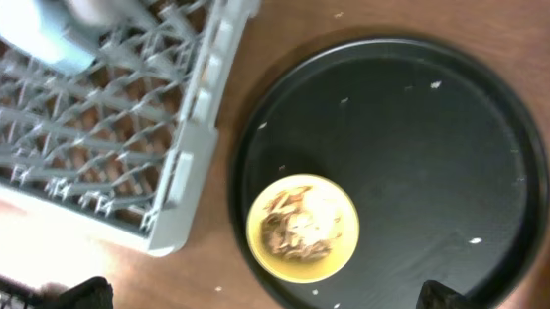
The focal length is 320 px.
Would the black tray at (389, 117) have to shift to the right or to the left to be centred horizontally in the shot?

left

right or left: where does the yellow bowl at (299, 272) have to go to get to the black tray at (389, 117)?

right

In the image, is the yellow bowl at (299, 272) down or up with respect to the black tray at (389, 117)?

down

